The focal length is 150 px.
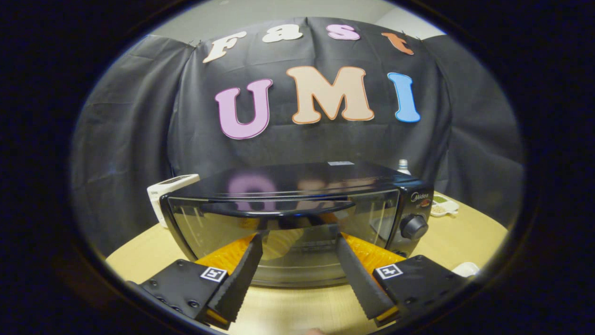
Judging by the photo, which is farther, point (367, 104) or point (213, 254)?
point (367, 104)

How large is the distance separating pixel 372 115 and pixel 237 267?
68.8 cm

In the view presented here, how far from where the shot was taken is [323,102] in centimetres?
56.8

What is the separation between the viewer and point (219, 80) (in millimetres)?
604

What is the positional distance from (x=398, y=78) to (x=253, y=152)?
80.4 centimetres

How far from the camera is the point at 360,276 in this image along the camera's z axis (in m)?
0.066

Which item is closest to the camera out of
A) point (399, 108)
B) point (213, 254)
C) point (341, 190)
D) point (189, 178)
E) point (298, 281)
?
point (213, 254)

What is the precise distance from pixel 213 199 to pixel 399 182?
190 millimetres

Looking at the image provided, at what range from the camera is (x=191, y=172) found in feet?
2.273

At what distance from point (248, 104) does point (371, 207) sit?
0.659 meters

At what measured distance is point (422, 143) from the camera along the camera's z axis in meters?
0.571

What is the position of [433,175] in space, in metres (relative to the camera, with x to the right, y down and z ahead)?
(0.757, 0.042, 0.610)

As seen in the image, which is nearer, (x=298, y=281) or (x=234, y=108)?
(x=298, y=281)

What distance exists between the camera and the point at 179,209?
13.1cm

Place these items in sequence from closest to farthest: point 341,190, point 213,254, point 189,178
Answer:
point 213,254, point 341,190, point 189,178

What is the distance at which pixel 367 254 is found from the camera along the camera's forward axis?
8.7cm

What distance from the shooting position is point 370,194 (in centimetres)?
12.5

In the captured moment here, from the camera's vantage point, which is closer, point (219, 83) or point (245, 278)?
point (245, 278)

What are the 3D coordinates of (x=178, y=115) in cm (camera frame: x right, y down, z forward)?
(-68.8, -35.5, 64.3)

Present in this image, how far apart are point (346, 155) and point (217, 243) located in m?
0.577

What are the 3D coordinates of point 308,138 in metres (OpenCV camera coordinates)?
(0.044, -0.131, 0.606)

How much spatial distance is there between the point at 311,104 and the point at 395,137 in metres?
0.402

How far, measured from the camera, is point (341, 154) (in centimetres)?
61.2
